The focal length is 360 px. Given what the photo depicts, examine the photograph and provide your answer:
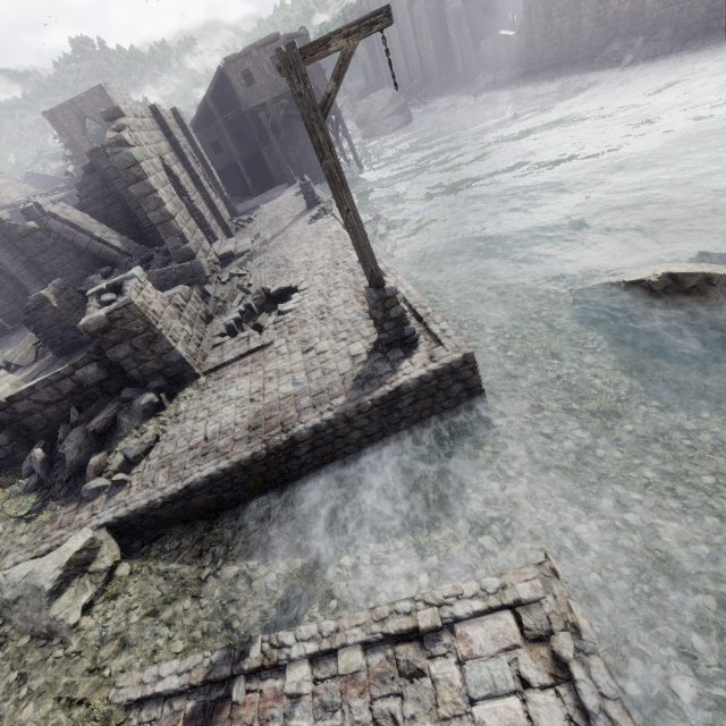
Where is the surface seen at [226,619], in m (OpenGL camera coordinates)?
(-2.00, -3.76, -5.31)

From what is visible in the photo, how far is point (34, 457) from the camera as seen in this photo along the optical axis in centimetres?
798

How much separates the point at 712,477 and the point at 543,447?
2.20 meters

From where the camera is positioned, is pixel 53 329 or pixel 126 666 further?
pixel 53 329

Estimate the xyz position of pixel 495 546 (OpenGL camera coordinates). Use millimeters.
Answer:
(1944, -2695, -5340)

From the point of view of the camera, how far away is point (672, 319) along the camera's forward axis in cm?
698

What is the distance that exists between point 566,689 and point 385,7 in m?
7.61

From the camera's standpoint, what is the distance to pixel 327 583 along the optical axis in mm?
5480

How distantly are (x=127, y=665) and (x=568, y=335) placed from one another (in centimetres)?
981

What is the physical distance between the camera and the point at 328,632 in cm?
429

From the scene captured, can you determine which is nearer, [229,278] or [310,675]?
[310,675]

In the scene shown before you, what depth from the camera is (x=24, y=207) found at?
21.6m

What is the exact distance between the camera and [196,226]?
51.5 feet

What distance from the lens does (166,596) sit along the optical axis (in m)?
5.62

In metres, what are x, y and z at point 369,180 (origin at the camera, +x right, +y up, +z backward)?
(0.48, 13.91, -27.73)

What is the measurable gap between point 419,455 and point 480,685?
3648 millimetres

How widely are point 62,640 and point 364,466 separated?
506 centimetres

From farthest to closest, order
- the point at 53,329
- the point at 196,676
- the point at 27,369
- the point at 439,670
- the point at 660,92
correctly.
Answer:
the point at 660,92, the point at 27,369, the point at 53,329, the point at 196,676, the point at 439,670

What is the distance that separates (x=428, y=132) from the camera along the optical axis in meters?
34.8

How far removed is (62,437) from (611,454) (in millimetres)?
11190

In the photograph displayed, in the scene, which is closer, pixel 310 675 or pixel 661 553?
pixel 310 675

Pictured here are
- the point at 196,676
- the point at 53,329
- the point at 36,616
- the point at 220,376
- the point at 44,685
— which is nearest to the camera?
the point at 196,676

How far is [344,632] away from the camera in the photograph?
4234 mm
